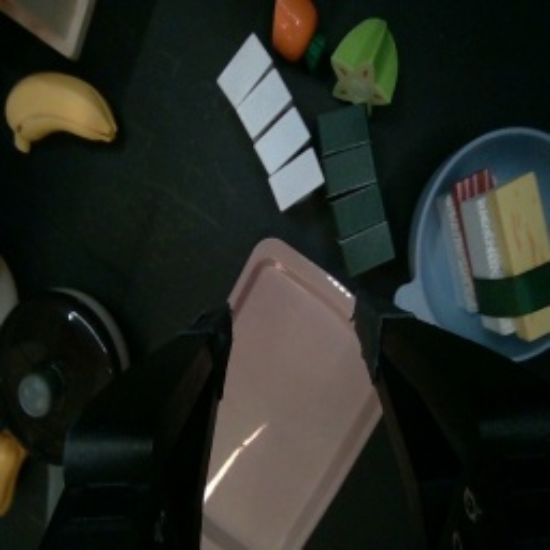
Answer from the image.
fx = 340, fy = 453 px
Depth estimate for the egg sushi at (501,252), please. [centimetres] No need to be exact. Return JSON. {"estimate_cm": 22}
Between pixel (125,52) and the blue bowl at (441,233), what's the distance? [centimetres] No need to be exact. Return JSON. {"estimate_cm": 29}
Estimate the real-world distance between the pink tray at (295,387) and the egg sushi at (501,252). [centimetres] No need to be exact. Return JSON. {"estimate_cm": 18}
What distance is pixel (104,22) from the camera at? [centimetres] No need to be exact. Return JSON. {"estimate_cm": 29}
Find the real distance, not the image one, between pixel (269,415) and pixel (102,104). [centimetres] No need to be exact. Return JSON. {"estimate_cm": 25}
how far away is the pink tray at (295,387) from the camera in this shot
[centimetres] No need to be exact. Return JSON. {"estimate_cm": 30}
From the camera, how far is pixel (531,256)? [centimetres] No need to be exact. Return JSON. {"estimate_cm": 21}
